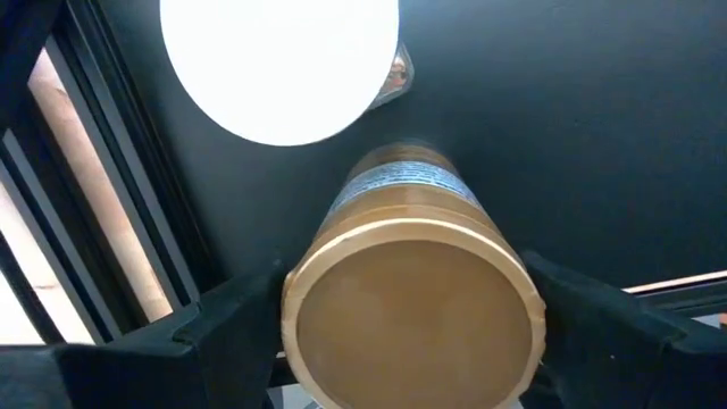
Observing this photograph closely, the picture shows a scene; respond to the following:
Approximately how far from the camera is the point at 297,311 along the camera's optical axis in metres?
0.086

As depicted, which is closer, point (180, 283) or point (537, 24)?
point (537, 24)

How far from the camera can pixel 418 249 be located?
81 millimetres

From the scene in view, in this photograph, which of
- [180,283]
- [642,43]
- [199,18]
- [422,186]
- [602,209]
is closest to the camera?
[199,18]

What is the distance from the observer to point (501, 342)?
0.282 feet

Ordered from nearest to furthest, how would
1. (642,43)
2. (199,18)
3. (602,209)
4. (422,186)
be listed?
(199,18)
(422,186)
(642,43)
(602,209)

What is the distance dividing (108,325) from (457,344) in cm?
21.5

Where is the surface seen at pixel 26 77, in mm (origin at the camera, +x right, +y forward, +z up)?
(-122, 130, 47)

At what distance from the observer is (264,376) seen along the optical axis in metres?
0.084

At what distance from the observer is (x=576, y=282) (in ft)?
0.272

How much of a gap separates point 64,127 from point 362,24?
0.649 ft

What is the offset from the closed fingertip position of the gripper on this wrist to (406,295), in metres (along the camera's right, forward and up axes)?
(-0.001, -0.025, -0.001)

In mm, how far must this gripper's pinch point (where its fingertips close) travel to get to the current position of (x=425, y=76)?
99

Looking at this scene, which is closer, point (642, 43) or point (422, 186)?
point (422, 186)

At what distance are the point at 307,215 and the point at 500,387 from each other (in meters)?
0.132

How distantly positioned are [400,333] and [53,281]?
0.745 ft

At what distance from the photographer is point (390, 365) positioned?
0.090 meters

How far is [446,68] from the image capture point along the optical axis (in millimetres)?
165

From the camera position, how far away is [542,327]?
8.4cm

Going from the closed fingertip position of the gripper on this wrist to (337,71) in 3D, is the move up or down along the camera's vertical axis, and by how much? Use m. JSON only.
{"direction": "up", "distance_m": 0.046}

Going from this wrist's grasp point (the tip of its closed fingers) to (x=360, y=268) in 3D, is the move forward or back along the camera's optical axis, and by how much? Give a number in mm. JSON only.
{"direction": "back", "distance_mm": 26}

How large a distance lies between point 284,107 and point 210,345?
0.047m

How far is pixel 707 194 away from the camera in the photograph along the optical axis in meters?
0.171

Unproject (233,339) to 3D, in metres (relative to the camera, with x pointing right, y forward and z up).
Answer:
(-0.025, 0.069, -0.025)

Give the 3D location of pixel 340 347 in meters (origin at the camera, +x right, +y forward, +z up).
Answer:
(-0.006, 0.089, -0.034)

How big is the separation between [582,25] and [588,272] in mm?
119

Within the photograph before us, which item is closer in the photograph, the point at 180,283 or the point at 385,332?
the point at 385,332
